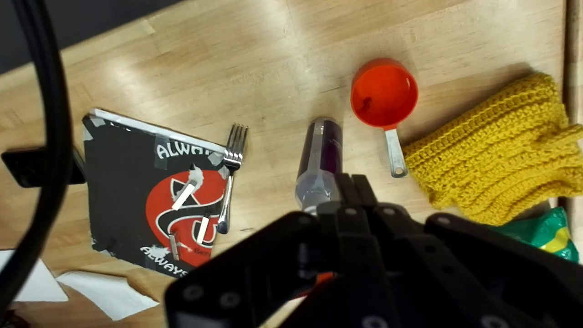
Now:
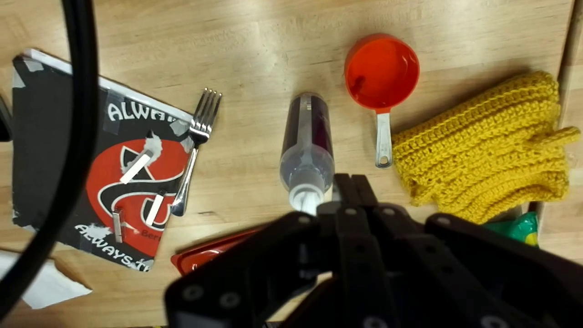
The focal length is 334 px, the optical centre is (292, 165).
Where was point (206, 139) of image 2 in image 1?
[238, 166]
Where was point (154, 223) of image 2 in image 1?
[203, 241]
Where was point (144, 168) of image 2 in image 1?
[190, 196]
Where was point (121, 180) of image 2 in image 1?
[173, 207]
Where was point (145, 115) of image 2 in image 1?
[186, 152]
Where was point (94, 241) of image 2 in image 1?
[157, 260]
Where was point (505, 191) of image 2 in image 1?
[526, 188]
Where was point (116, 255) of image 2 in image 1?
[176, 271]
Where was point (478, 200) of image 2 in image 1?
[498, 199]
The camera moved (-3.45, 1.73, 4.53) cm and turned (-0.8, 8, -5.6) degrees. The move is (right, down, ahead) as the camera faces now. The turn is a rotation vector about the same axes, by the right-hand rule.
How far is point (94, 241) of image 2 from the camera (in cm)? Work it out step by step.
Match in image 1: (157, 260)
Lens distortion: small
Without the rotation = (157, 260) rotated by (0.8, -8, 5.6) degrees = (90, 245)
Parallax in x = 90 - 94 = -4 px, too small to triangulate
Depth by eye ≈ 53.2 cm
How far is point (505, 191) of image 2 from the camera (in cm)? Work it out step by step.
Match in image 1: (526, 188)
Lens distortion: small
Without the rotation = (526, 188) rotated by (0.8, -8, 5.6) degrees = (459, 200)
Parallax in x = 459 - 505 = -46 px
Pixels from centre = 459 - 292 = 167 px
Depth = (focal length × move right - pixels from centre × move ahead) / parallax = (334 × (-3.45) - 167 × 4.53) / (-46) = (-1152.3 - 756.51) / (-46) = -1908.81 / (-46) = 41.5 cm
